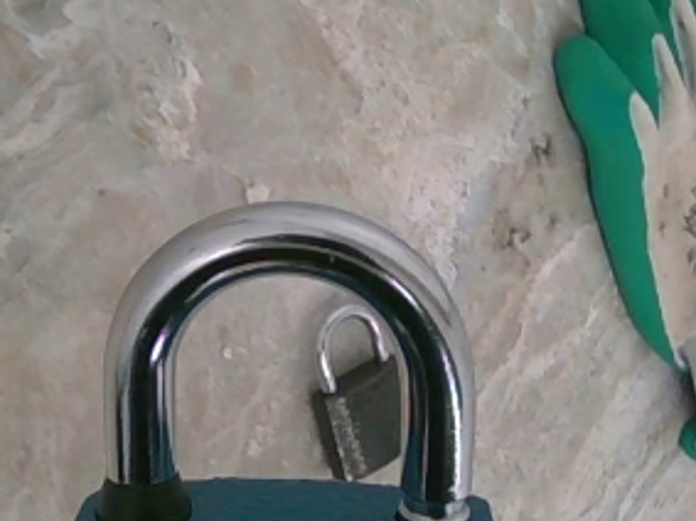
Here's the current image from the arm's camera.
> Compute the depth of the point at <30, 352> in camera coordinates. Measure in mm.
226 mm.
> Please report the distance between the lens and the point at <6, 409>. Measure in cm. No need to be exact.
22 cm.
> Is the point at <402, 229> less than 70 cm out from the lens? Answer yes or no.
Yes.
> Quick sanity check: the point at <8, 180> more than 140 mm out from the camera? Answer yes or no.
Yes.
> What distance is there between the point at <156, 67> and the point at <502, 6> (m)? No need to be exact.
0.13 m.
